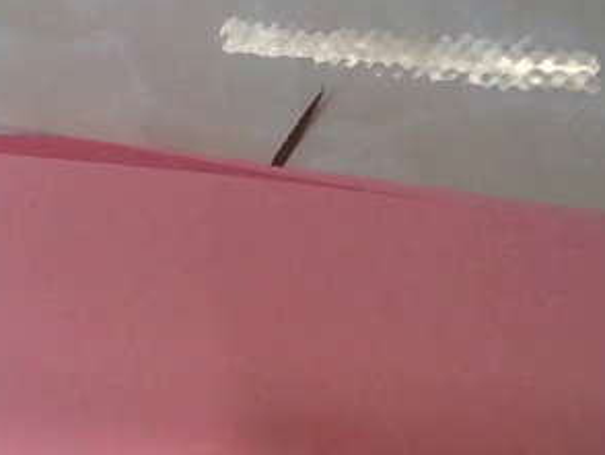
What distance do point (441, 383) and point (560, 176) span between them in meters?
0.02

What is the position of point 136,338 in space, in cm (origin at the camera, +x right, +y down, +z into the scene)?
(-1.9, 1.3, 9.1)

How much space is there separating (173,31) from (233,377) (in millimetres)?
37

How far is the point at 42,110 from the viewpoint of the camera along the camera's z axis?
0.10m

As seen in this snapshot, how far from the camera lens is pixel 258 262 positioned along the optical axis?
8.2 centimetres

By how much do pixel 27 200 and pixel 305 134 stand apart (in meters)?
0.03

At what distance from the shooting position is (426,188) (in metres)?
0.08

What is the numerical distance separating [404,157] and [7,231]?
0.05 metres

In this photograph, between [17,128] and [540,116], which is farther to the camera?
[17,128]

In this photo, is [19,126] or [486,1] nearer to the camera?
[486,1]

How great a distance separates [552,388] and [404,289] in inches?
0.63

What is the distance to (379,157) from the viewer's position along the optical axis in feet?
0.26

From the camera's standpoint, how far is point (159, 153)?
0.09 meters

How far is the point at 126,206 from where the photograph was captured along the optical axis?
0.09m

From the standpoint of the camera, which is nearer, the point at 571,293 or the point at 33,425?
the point at 571,293

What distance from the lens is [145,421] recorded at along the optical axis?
3.72 inches

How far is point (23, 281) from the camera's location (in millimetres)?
96

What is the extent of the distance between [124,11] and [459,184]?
0.04 metres

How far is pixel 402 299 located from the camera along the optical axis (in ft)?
0.25

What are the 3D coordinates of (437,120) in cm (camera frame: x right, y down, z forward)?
(1.2, -1.0, 7.4)

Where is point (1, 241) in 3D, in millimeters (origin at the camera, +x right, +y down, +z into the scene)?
(-36, 2, 96)
